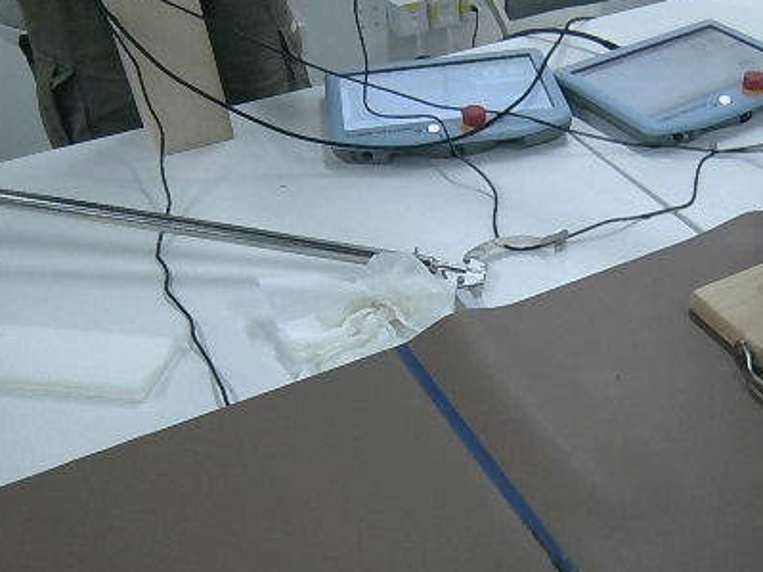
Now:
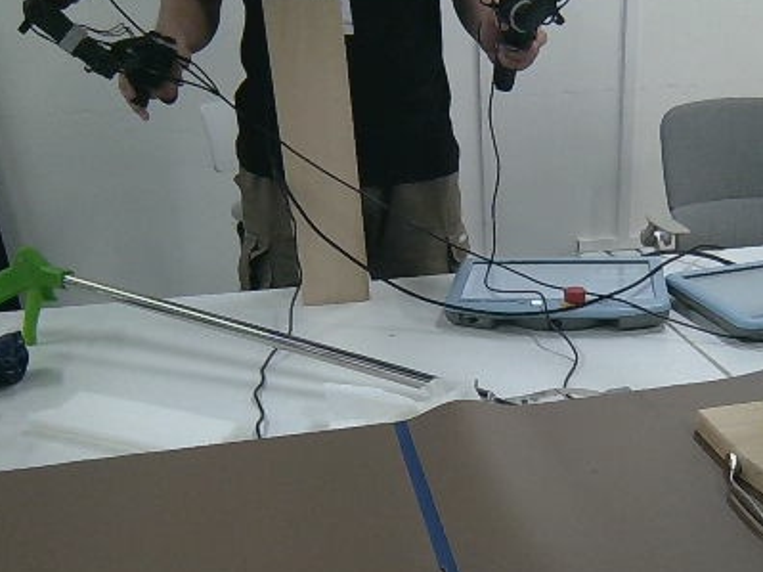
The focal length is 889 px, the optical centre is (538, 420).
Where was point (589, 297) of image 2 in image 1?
[489, 116]
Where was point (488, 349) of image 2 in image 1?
[397, 192]
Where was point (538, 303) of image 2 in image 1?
[435, 129]
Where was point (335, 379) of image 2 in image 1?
[247, 258]
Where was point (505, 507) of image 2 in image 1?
[552, 440]
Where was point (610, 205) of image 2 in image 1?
out of view
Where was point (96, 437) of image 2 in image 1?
[10, 379]
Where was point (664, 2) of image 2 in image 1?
out of view
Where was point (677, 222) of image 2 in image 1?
out of view
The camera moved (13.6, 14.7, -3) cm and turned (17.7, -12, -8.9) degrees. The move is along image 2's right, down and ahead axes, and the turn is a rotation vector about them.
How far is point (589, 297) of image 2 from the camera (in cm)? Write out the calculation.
In image 1: (489, 116)
Lens distortion: small
Corrected for the turn = (489, 116) rotated by (-17.7, 12, 8.9) degrees = (700, 410)
Parallax in y = 410 - 297 = 113 px
Pixels from centre = 410 - 420 = -10 px
Depth = (focal length * move down - pixels from centre * move ahead) / parallax = (889 * 14.7 - (-10) * (-3)) / 113 = (13068.3 - 30) / 113 = 13038.3 / 113 = 115.4 cm
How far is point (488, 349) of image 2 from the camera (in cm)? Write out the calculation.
In image 1: (397, 192)
Lens distortion: small
Corrected for the turn = (397, 192) rotated by (-17.7, 12, 8.9) degrees = (601, 468)
Parallax in y = 468 - 349 = 119 px
Pixels from centre = 468 - 420 = 48 px
Depth = (focal length * move down - pixels from centre * move ahead) / parallax = (889 * 14.7 - 48 * (-3)) / 119 = (13068.3 - (-144)) / 119 = 13212.3 / 119 = 111.0 cm
